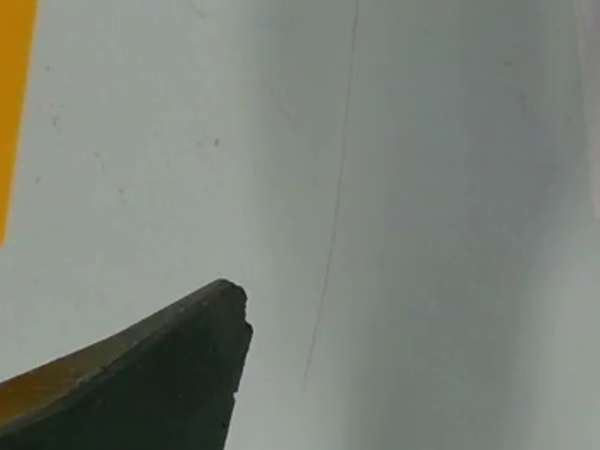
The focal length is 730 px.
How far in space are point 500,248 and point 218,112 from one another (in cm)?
12.6

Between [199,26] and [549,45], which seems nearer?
[549,45]

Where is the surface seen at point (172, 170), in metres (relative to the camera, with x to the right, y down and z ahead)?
(-0.051, -0.023, 0.322)

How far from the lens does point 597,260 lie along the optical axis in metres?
0.261

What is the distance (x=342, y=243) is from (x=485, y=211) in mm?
60

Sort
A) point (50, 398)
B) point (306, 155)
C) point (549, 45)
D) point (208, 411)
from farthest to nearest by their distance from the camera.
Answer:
point (306, 155) → point (549, 45) → point (208, 411) → point (50, 398)

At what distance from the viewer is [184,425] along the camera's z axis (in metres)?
0.123

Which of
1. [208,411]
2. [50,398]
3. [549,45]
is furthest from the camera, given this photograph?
[549,45]

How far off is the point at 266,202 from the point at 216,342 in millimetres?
174

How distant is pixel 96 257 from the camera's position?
1.136 feet

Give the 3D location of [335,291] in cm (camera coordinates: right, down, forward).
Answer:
(1.6, 2.7, 30.6)

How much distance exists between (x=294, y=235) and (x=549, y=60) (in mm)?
124

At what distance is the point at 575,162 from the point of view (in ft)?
0.840

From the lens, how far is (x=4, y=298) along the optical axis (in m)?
0.370

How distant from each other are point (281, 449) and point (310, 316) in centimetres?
6.5

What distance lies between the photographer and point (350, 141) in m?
0.288

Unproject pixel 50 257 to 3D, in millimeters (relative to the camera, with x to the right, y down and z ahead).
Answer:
(-107, 14, 355)

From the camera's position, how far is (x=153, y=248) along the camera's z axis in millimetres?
334

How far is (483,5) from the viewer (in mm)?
257

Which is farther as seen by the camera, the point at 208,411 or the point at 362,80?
the point at 362,80

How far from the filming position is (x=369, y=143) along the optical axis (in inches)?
11.25

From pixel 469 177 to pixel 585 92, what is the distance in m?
0.054

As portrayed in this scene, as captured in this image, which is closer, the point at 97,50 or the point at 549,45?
the point at 549,45
